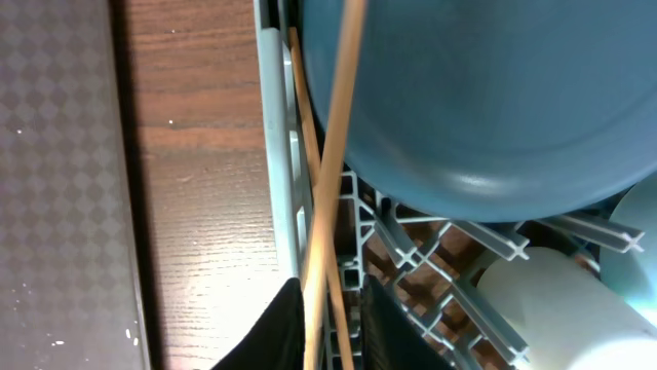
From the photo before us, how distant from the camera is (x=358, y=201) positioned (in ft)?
0.748

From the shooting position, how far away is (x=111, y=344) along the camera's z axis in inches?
10.40

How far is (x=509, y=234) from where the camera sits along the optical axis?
15.9 cm

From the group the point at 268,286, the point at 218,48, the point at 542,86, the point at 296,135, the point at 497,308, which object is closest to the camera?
the point at 542,86

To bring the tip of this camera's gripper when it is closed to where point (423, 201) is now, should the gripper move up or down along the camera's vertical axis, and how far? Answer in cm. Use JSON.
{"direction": "up", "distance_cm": 2.6}

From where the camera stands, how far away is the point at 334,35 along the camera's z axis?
147 millimetres

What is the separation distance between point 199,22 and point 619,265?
0.997 ft

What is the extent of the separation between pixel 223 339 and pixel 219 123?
170 mm

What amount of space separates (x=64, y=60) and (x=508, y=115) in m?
0.288

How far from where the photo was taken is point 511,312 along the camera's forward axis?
0.183 m

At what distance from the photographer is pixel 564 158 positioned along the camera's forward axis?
0.135 m

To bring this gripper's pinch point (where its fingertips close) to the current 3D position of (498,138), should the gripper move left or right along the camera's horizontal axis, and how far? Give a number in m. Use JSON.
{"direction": "right", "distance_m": 0.072}

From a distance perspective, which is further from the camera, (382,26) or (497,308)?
(497,308)

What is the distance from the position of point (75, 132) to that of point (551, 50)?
296 millimetres

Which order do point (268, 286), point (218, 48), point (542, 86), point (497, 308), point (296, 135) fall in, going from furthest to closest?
1. point (268, 286)
2. point (218, 48)
3. point (497, 308)
4. point (296, 135)
5. point (542, 86)

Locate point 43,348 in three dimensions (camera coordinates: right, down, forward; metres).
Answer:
(-0.226, 0.133, 0.265)

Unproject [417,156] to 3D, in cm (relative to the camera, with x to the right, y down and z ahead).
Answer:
(4.0, -1.2, 14.6)

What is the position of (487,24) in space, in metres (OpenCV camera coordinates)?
(0.064, -0.063, 0.132)

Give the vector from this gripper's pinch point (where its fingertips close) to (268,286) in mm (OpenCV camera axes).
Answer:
(-44, 45, 164)

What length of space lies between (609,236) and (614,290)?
0.159ft

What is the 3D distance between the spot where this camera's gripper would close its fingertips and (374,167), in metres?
0.082

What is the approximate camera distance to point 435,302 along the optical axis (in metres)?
0.243

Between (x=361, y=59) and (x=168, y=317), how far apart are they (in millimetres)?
244

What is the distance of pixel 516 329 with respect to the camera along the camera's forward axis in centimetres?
17.3

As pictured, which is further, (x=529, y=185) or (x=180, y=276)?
(x=180, y=276)

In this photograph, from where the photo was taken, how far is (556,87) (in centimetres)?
13.0

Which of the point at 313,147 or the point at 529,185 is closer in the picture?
the point at 529,185
